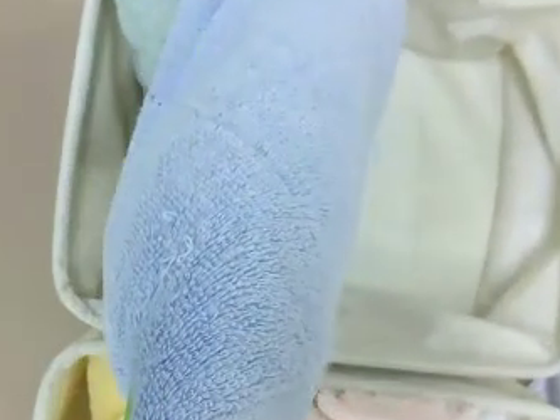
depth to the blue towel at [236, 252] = 0.10 metres
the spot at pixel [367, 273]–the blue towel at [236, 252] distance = 0.31 metres
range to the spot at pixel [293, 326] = 0.10 metres
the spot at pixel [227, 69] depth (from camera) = 0.11 metres
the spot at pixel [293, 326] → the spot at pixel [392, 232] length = 0.31 metres
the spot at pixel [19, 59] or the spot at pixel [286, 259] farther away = the spot at pixel [19, 59]
